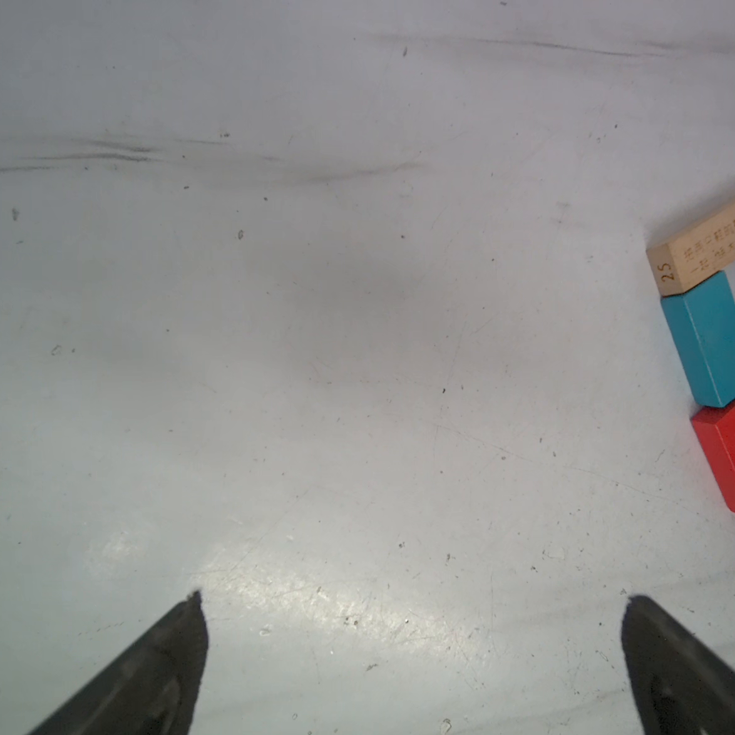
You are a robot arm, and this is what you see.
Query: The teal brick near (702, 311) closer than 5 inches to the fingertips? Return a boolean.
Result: False
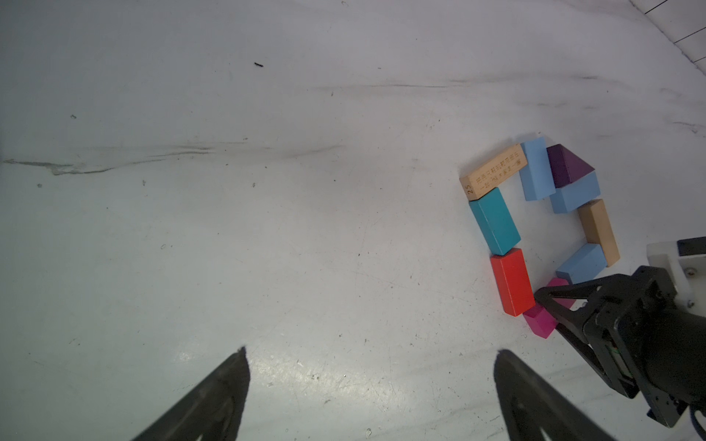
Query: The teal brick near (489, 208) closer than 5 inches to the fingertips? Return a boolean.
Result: False
